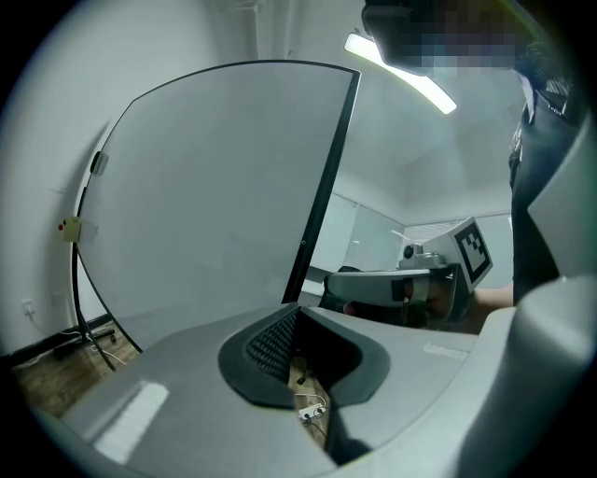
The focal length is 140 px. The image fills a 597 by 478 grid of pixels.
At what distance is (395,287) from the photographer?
10.8 cm

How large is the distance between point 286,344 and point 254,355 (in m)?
0.04

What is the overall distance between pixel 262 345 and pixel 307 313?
0.04 m

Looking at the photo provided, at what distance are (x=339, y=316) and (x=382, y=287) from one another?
0.05m

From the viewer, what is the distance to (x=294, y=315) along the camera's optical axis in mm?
99

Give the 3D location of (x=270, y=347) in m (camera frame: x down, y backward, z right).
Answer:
(0.068, -0.073, -0.018)

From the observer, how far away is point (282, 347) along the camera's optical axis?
0.276 feet

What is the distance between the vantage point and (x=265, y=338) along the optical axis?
2.74 inches

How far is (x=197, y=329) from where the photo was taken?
0.06m

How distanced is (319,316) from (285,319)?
24 millimetres

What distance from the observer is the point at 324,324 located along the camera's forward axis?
8.1 centimetres

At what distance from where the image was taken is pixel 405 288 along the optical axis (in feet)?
0.35

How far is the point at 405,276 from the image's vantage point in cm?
10.6

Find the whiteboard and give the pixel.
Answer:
(215, 196)

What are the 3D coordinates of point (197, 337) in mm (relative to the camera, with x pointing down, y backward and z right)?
(51, -54, -53)
